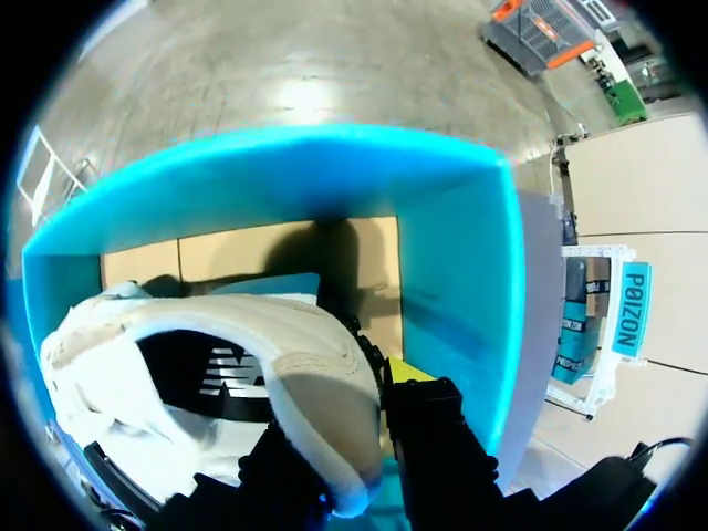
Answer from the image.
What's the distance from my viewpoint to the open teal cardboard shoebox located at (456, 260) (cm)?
13.0 centimetres
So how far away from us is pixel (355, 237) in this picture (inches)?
8.1 inches
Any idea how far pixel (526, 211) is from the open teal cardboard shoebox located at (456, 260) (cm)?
24.0 centimetres
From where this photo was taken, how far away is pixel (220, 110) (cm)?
73.8 centimetres
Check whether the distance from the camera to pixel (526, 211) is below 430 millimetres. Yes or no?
yes
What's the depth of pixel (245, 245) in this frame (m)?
0.181 metres
